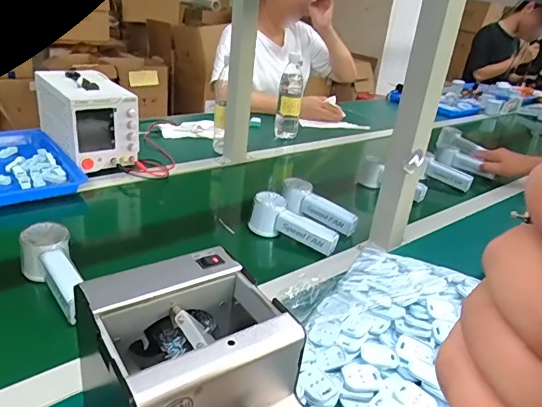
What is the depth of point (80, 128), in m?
0.863
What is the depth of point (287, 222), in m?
0.682
